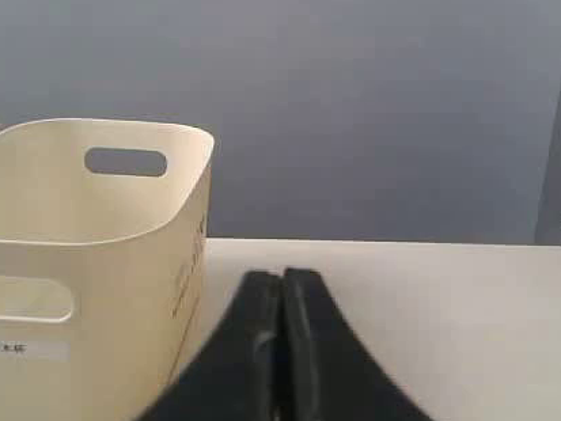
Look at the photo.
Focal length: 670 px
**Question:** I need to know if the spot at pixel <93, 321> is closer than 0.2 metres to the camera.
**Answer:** No.

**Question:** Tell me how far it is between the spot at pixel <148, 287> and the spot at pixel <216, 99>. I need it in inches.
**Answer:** Approximately 20.8 inches.

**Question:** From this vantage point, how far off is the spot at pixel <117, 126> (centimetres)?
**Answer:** Approximately 59.1 centimetres.

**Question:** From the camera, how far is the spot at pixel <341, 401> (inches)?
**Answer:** Approximately 3.1 inches.

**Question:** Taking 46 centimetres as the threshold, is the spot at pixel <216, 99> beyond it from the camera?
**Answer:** Yes.

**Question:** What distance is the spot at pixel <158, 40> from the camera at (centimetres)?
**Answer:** Approximately 87.0 centimetres.

